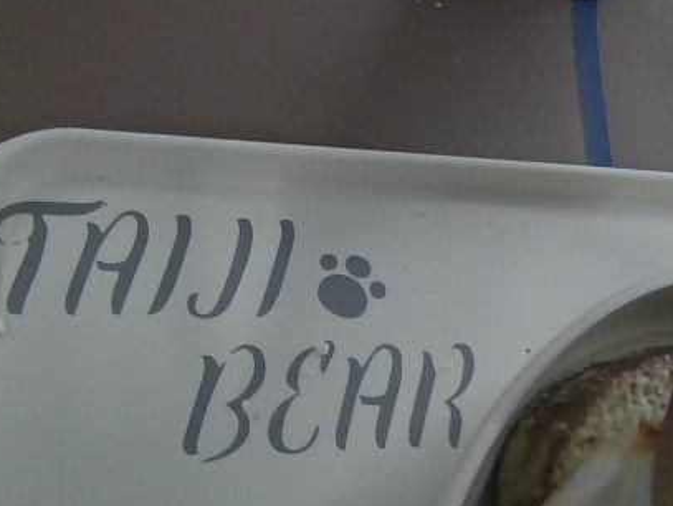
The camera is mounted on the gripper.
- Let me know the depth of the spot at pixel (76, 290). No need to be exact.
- about 8 in
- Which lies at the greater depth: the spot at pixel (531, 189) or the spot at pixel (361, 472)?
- the spot at pixel (531, 189)
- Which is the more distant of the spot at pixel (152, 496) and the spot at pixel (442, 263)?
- the spot at pixel (442, 263)
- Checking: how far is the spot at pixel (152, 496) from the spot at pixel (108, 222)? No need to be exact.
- about 3 in
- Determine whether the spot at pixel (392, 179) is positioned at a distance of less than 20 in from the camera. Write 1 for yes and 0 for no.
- 1
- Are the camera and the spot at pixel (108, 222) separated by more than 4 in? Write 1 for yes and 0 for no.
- 1
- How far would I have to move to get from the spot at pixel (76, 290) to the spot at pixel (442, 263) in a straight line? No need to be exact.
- about 4 in
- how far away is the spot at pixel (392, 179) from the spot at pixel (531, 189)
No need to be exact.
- about 2 in
